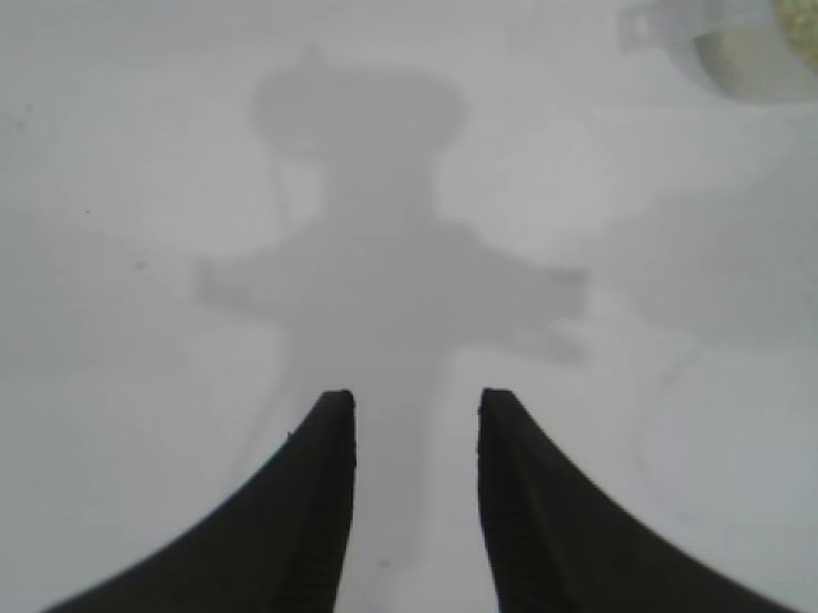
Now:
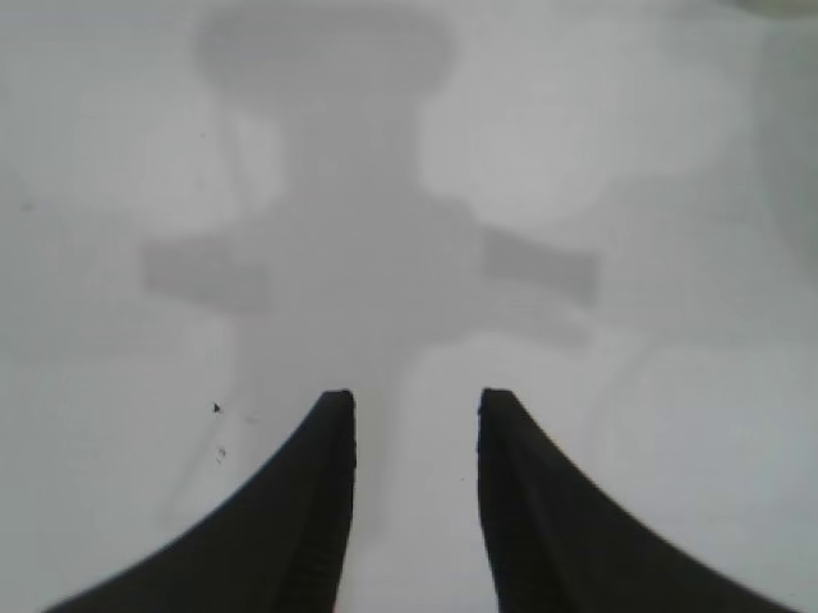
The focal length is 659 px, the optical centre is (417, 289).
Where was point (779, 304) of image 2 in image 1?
[779, 340]
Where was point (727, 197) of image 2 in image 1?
[727, 247]
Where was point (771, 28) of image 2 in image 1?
[756, 106]
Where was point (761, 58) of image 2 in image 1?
[749, 130]
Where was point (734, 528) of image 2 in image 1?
[751, 545]
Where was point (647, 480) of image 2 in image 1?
[669, 501]
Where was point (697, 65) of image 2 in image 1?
[694, 138]
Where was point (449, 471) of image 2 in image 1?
hidden
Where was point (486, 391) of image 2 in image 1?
on the gripper
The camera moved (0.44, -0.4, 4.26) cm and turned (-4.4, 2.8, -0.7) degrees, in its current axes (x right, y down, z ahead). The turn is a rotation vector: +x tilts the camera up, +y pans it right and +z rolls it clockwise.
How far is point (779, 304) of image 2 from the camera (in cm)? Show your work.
In image 1: (779, 340)
Lens distortion: small
With the camera's turn undone = (779, 340) rotated by (4.4, -2.8, 0.7) degrees = (737, 293)
Shift in x = 737 - 779 = -42 px
Pixels from centre = 737 - 417 = 320 px
Depth = (focal length · move right - pixels from centre · move ahead) / shift = (659 · 0.44 - 320 · 4.26) / (-42) = (289.96 - 1363.2) / (-42) = -1073.24 / (-42) = 25.6 cm
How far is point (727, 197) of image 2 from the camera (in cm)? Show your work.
In image 1: (727, 247)
Lens distortion: small
With the camera's turn undone = (727, 247) rotated by (4.4, -2.8, 0.7) degrees = (691, 201)
Shift in x = 691 - 727 = -36 px
Pixels from centre = 691 - 417 = 274 px
Depth = (focal length · move right - pixels from centre · move ahead) / shift = (659 · 0.44 - 274 · 4.26) / (-36) = (289.96 - 1167.24) / (-36) = -877.28 / (-36) = 24.4 cm
